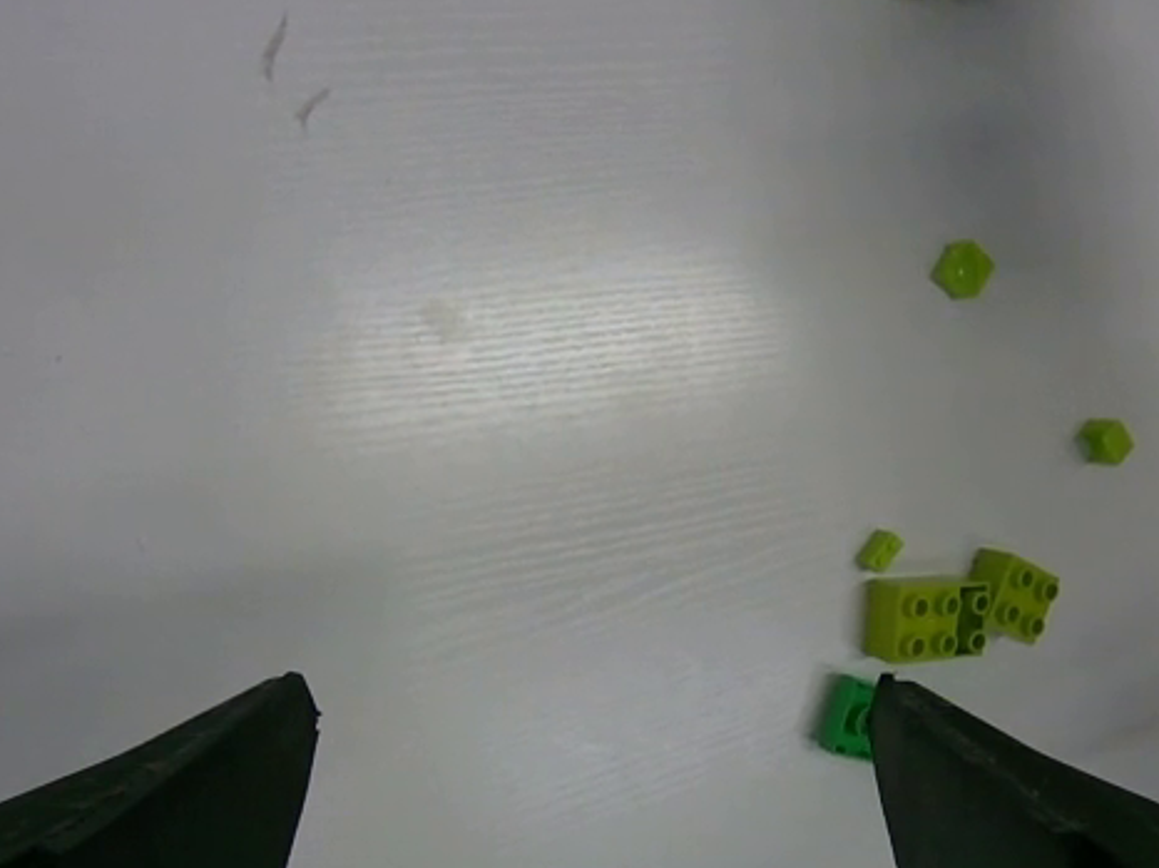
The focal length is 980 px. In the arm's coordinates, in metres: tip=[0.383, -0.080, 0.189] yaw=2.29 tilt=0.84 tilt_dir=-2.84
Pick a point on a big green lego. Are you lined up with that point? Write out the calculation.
Big green lego: at (1023, 588)
Spot straight below the gripper: (379, 575)
Error right in the picture ~ 0.260 m
Error up in the picture ~ -0.020 m
Picture right, in the arm's axes = (cos(yaw), sin(yaw)) = (cos(2.29), sin(2.29)) = (-0.659, 0.752)
Picture up, in the arm's axes = (-sin(yaw), cos(yaw)) = (-0.752, -0.659)
Move = error right * picture right + error up * picture up = 0.260 * (-0.659, 0.752) + (-0.020) * (-0.752, -0.659) = (-0.156, 0.209) m
New position = tip + move = (0.383, -0.080) + (-0.156, 0.209) = (0.227, 0.129) m
Length of the move = sqrt((-0.156)**2 + 0.209**2) = 0.261 m
Lined up (within 0.02 m)? 0.261 >= 0.02, so no
